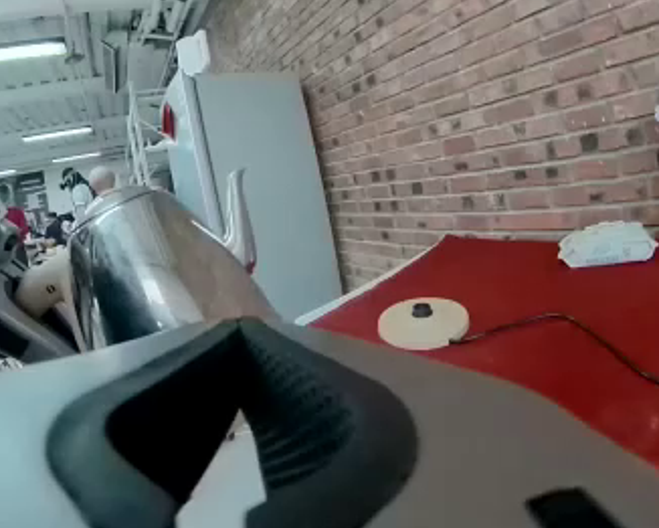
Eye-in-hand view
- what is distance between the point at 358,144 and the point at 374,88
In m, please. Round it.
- 0.24 meters
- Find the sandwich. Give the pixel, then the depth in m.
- Sandwich not found
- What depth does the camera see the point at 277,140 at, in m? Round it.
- 1.16 meters
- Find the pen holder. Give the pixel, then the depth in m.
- Can't see any pen holder
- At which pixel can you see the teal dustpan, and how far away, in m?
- Not visible
